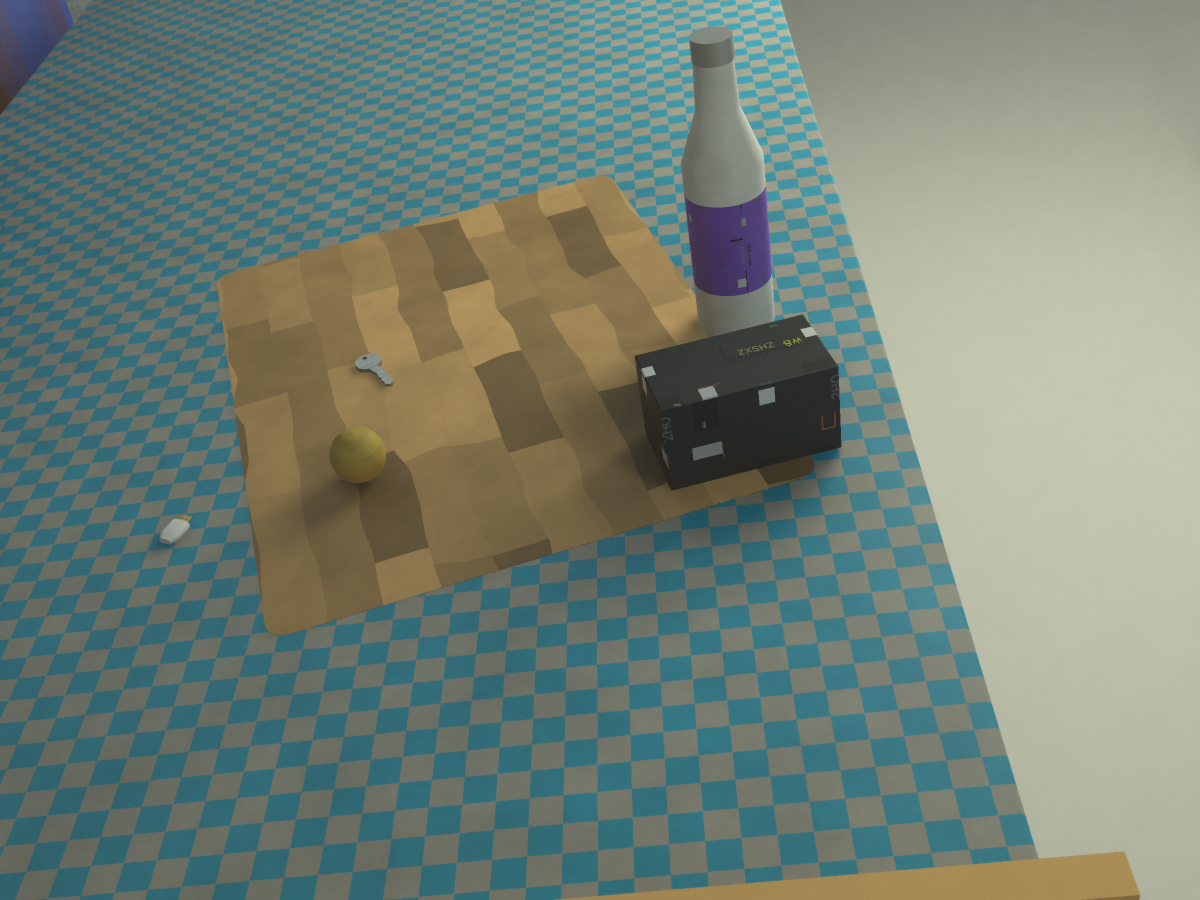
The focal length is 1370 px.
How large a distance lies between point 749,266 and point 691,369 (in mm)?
143

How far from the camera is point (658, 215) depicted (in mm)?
1226

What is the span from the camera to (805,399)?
90.2cm

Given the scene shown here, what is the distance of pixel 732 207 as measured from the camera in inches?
38.70

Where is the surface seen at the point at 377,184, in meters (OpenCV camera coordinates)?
(-0.220, -0.262, 1.354)

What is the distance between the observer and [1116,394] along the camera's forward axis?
2021 millimetres

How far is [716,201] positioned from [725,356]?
132mm

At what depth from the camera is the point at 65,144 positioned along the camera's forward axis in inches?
60.81

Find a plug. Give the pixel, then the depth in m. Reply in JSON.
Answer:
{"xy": [175, 530], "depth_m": 0.952}

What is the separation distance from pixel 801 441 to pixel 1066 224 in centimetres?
168.4

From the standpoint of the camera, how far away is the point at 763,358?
90.9 centimetres

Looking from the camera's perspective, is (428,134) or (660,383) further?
(428,134)

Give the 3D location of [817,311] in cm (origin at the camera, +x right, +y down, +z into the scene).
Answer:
(17.0, -10.8, 106.9)

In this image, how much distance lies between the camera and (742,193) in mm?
979

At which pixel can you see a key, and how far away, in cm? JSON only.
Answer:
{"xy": [373, 367], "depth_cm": 108.8}

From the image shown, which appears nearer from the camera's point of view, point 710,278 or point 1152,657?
point 710,278

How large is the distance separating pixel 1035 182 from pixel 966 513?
94.3 centimetres

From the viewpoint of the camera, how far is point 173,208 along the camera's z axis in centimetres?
137.5

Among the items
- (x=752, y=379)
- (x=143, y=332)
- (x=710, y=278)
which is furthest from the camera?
(x=143, y=332)
